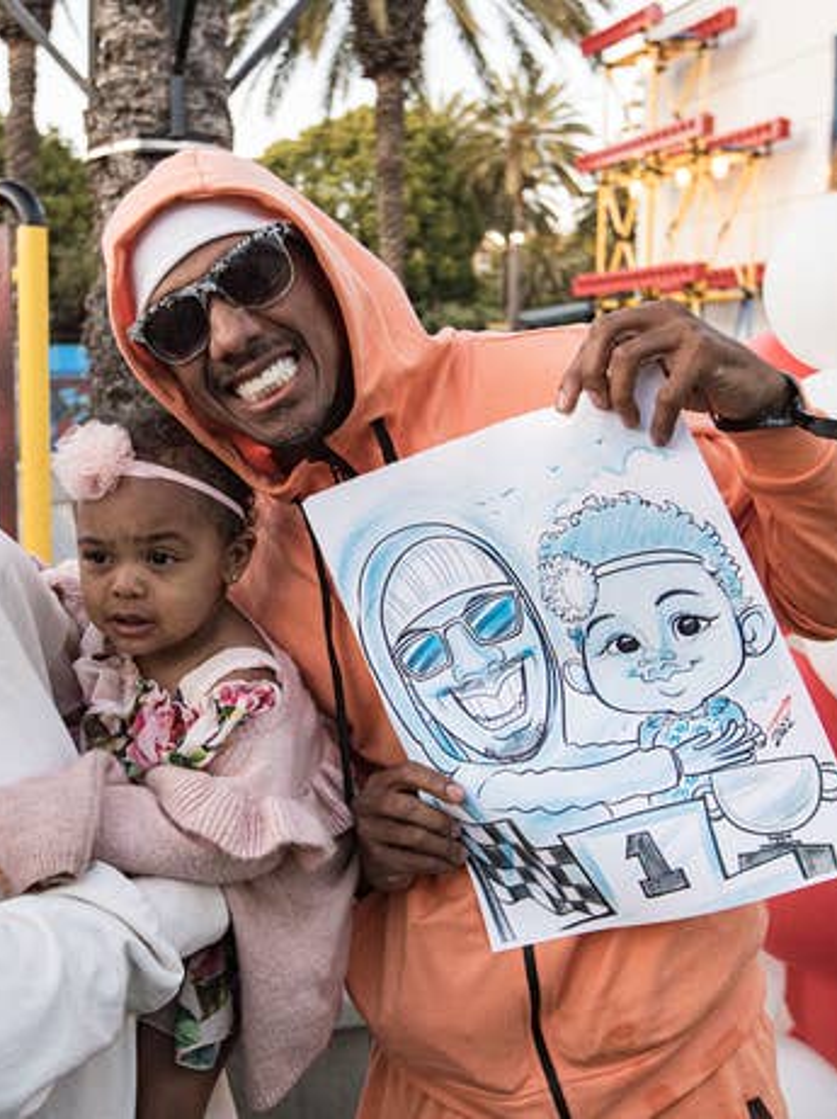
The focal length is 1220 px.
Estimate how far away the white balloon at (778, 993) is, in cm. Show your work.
Endpoints: (770, 955), (780, 1035)
Physical size ≈ 21.9 cm
Apparent size = √((780 - 770)² + (1035 - 955)²) = 81 px
Depth = focal length × physical size / apparent size = 1220 × 21.9 / 81 = 329.9 cm
